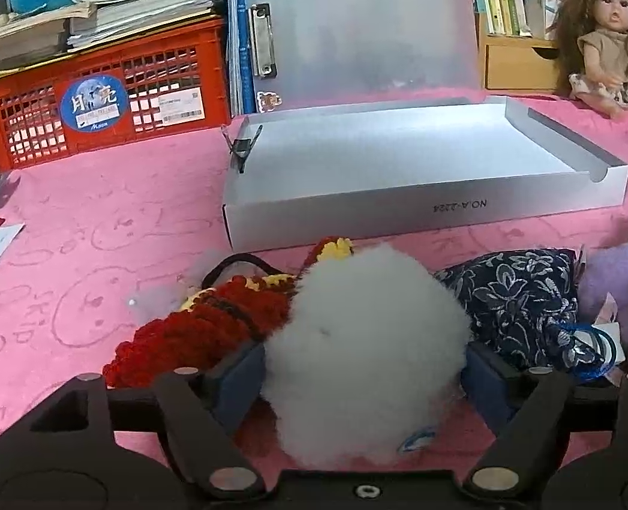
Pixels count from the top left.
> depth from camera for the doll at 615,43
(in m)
about 0.503 m
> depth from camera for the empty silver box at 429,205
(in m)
about 0.280 m
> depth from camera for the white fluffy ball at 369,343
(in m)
about 0.135 m
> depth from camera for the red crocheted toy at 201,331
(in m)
about 0.162 m
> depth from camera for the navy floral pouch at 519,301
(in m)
about 0.176 m
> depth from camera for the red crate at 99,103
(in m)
about 0.545 m
